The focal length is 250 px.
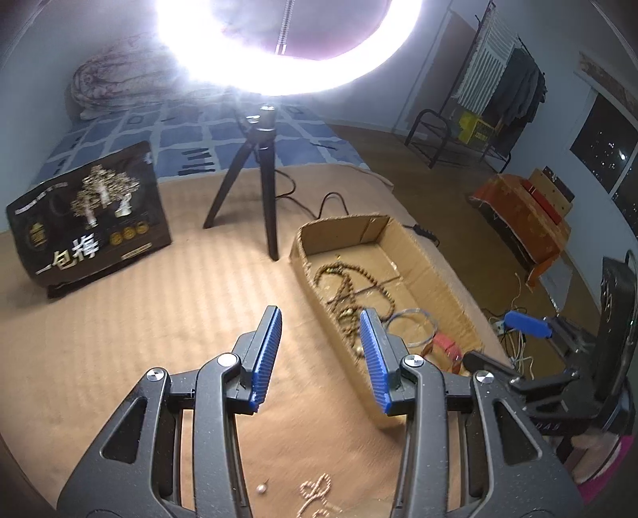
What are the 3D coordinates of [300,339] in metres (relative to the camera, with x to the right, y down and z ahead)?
(-0.022, 0.104, 0.278)

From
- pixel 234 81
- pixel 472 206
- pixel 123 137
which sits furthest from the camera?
pixel 472 206

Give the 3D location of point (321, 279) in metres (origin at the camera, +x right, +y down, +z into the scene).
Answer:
(0.003, 0.037, 0.332)

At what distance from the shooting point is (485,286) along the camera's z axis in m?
0.96

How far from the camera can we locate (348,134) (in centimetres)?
163.5

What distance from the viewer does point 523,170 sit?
79.29 inches

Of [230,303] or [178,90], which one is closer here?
[230,303]

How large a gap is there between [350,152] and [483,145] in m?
1.99

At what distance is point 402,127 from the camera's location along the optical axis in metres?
1.93

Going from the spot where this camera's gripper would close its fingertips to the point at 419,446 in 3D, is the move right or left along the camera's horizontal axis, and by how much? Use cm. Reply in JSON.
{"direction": "right", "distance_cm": 2.5}

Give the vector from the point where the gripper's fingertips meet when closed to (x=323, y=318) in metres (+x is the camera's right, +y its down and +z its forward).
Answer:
(0.005, 0.041, 0.142)

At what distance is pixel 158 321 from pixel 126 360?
0.217 ft

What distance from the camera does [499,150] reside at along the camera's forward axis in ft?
6.07

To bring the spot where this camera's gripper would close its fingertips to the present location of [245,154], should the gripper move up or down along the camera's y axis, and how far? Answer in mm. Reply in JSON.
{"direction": "up", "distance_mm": 157}

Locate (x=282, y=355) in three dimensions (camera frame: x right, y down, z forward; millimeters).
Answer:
(-42, 118, 259)

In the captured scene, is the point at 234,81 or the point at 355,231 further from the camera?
the point at 355,231

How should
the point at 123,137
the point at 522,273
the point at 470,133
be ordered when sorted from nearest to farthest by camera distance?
1. the point at 123,137
2. the point at 522,273
3. the point at 470,133

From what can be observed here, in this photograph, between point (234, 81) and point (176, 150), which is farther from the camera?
point (176, 150)

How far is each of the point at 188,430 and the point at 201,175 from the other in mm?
420

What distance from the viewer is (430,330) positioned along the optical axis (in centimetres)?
32.2

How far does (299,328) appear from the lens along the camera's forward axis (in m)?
0.29

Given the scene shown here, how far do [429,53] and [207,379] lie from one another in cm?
227.3

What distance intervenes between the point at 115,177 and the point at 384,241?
1.323ft

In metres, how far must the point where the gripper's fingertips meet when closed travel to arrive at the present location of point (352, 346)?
0.17

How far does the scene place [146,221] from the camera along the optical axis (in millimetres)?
256

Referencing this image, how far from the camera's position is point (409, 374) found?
73 mm

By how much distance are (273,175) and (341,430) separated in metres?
0.31
